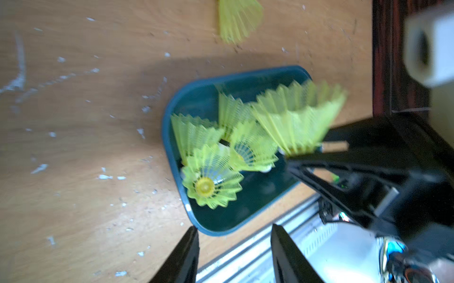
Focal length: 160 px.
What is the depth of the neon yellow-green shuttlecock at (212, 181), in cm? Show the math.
True size ≈ 7.7 cm
Edge pixels: (194, 150), (226, 205)
Size in pixels = √((226 - 194)² + (205 - 150)²) = 64 px
Distance = focal length · true size / size in pixels = 160 · 7.7 / 64 = 19.2 cm
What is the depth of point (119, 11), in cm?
17.6
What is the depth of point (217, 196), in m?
0.193
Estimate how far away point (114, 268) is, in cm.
18.8
